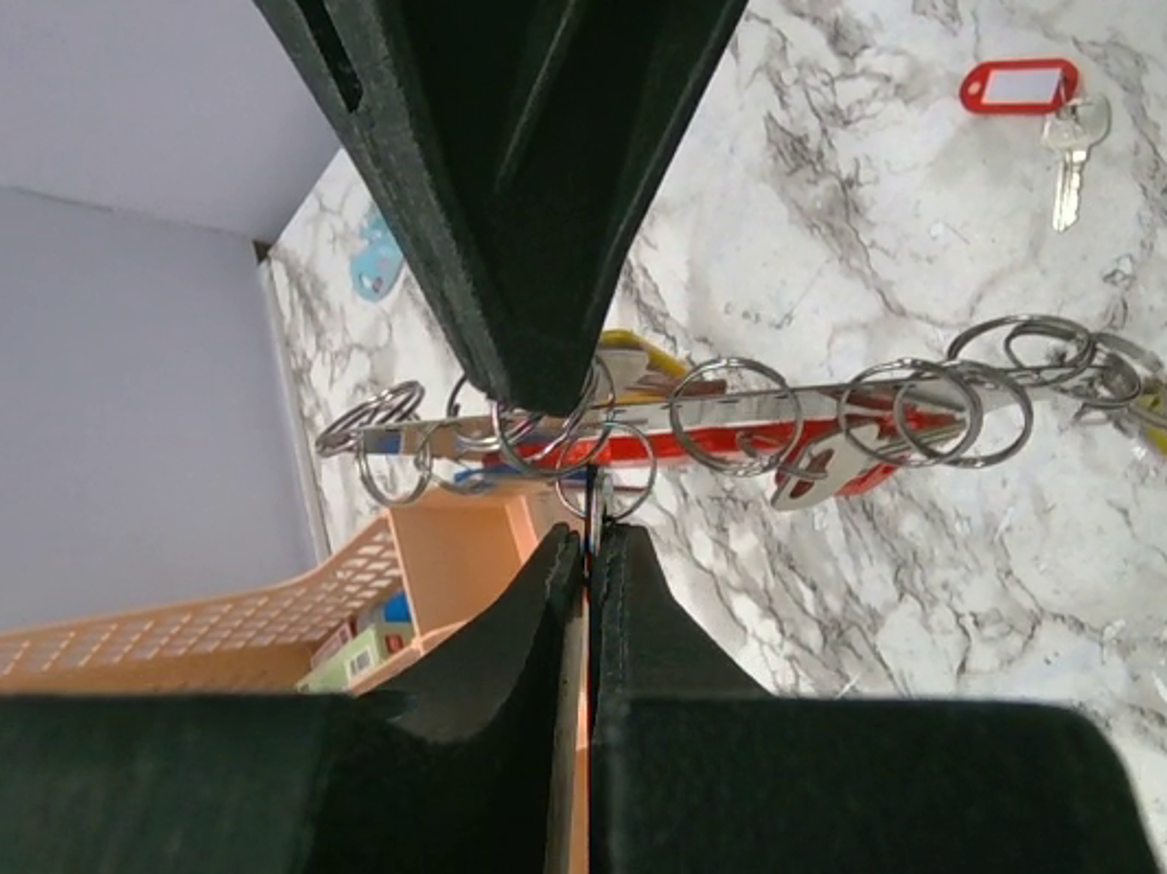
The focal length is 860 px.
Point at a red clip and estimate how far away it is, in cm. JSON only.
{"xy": [997, 88], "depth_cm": 35.9}
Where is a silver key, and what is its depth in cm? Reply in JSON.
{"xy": [1080, 123], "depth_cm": 33.8}
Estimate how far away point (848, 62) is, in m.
0.411
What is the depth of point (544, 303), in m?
0.130
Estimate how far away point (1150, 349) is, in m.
0.317
